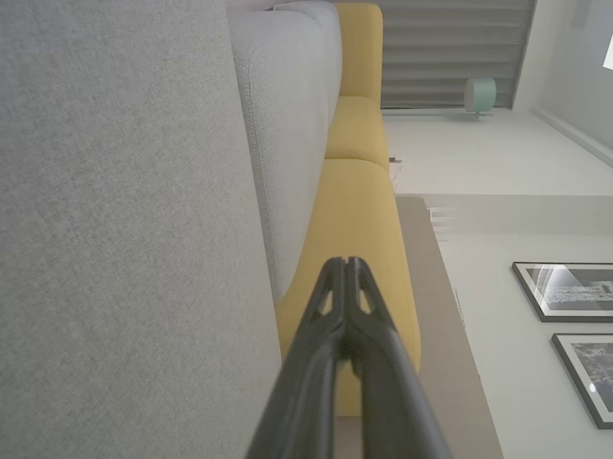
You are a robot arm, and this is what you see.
The depth of the surface at [410, 182] is 2.18m.
The surface at [389, 128] sits 3.06m from the camera.
Of the two, the surface at [345, 87] and the surface at [85, 317], the farther is the surface at [345, 87].
When the surface at [165, 359] and the surface at [475, 125] are compared by distance to the camera, the closer is the surface at [165, 359].
The 3D distance between the surface at [389, 128] and the surface at [410, 182] comes to 1.06m.
Along the camera's viewing axis, the surface at [522, 375] is 1.29m out.
The 3D distance between the surface at [475, 125] and the surface at [85, 317] comes to 3.51m.
The distance from the surface at [165, 359] to the surface at [522, 375] is 1.48m.
